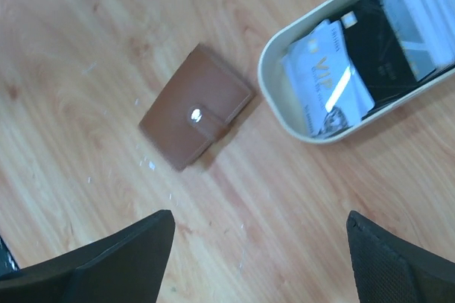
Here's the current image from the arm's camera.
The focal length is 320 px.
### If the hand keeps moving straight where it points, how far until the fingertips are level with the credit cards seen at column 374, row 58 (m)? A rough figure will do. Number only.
0.16

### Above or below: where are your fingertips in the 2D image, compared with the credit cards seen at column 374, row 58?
below

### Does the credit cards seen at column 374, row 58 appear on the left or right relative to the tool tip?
right

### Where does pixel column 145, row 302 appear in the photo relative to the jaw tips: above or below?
below

